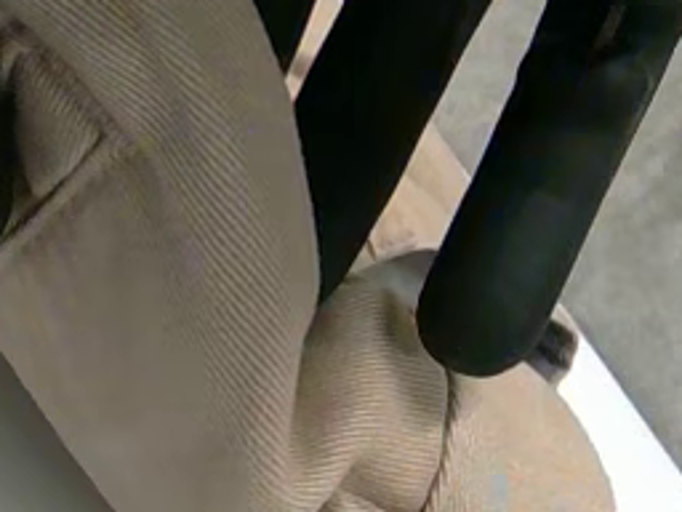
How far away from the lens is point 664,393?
62.5cm

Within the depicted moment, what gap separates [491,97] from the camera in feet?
2.25

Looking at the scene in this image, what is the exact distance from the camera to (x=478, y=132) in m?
0.69

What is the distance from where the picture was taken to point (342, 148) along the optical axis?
15.2cm

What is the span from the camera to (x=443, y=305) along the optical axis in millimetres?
136

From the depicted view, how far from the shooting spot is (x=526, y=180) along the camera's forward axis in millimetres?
135

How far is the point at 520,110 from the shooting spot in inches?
5.40

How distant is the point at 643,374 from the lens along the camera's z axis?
2.072 ft
